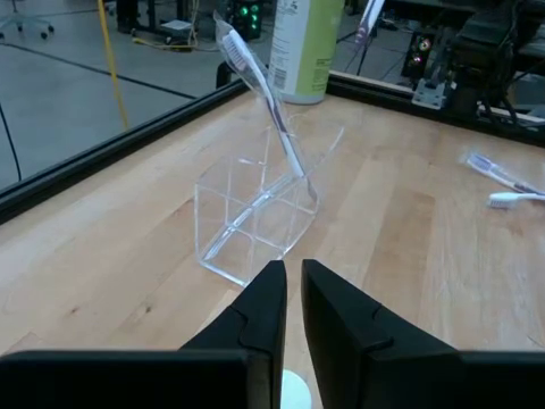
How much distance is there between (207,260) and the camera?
0.307 metres

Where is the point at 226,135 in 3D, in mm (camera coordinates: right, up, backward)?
(-65, 96, -513)

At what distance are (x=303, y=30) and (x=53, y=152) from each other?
198.7cm

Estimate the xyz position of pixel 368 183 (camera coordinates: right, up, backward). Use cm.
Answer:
(11.7, 2.6, -45.4)

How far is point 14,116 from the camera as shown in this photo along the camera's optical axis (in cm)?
238.7

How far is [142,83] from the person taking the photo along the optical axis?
3.157m

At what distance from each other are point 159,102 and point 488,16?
2.625 meters

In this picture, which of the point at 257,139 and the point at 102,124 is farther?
the point at 102,124

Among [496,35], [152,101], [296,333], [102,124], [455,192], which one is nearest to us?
[296,333]

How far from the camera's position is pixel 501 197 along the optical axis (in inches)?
17.68

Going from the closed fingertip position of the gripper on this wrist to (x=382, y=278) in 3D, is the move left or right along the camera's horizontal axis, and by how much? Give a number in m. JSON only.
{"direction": "right", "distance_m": 0.088}

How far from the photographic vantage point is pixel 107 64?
11.340ft

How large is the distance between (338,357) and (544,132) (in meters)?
0.715

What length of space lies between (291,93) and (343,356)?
617 mm

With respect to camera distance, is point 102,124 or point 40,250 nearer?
point 40,250

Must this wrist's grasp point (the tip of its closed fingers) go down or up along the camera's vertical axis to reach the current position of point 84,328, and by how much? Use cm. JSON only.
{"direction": "down", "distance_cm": 6.3}

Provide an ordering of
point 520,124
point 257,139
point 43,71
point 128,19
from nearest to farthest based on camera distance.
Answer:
1. point 257,139
2. point 520,124
3. point 43,71
4. point 128,19

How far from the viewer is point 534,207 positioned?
45.5 cm

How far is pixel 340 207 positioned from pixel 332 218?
0.026m

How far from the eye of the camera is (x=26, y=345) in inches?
8.69

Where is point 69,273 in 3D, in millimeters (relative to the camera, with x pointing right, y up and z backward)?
(-156, -53, -274)

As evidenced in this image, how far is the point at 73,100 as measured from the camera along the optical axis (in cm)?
270.9

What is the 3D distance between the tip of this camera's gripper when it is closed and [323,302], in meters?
0.029

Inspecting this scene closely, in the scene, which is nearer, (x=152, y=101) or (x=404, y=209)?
(x=404, y=209)

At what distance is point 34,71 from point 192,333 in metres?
3.758

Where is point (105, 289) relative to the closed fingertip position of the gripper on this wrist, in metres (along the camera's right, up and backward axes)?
(-0.130, -0.043, -0.157)

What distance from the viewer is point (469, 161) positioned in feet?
1.760
